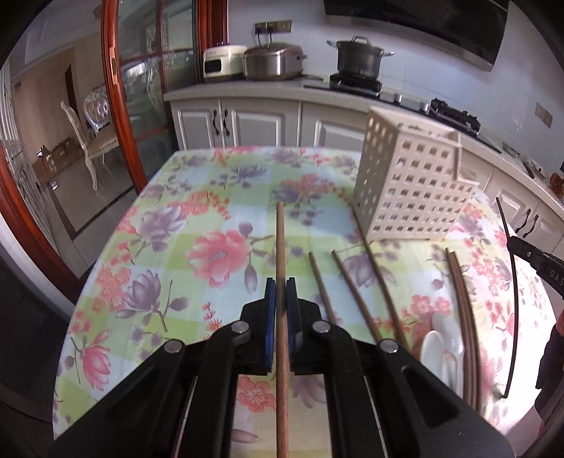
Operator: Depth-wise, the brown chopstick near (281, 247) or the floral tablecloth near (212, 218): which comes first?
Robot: The brown chopstick
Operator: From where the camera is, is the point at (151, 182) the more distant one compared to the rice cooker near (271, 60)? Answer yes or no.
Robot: No
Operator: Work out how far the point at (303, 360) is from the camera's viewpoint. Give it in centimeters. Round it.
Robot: 6 centimeters
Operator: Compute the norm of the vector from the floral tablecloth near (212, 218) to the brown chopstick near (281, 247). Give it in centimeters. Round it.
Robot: 17 centimeters
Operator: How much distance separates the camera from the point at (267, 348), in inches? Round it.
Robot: 3 inches
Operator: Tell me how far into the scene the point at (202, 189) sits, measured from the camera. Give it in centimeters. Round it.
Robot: 34 centimeters
